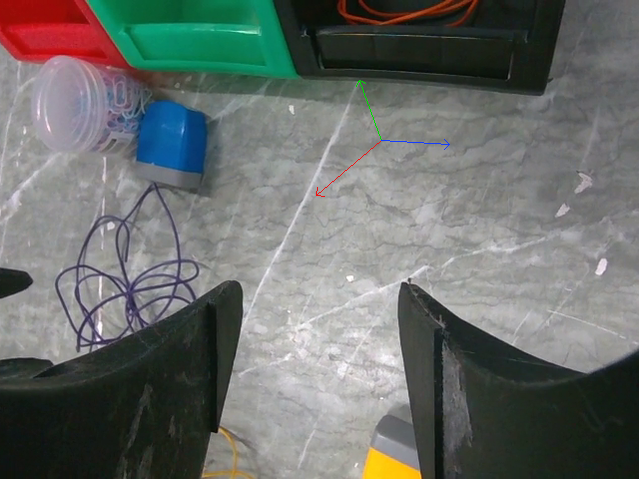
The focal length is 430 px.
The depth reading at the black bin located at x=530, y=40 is 163 mm.
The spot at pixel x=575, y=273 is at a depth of 204 mm.
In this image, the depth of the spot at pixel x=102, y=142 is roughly 280 mm.
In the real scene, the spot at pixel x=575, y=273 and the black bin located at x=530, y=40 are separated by 111 mm, point to point.
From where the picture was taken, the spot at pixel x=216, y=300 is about 123 mm away.
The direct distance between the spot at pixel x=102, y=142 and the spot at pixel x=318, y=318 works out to 177 mm.
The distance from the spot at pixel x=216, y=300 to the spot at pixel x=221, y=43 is 167 mm.
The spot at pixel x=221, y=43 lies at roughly 233 mm from the camera.
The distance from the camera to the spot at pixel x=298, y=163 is 266 mm.
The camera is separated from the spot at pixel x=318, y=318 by 268 mm.
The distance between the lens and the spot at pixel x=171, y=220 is 314 mm.
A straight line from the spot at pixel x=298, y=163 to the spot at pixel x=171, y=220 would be 110 mm long.
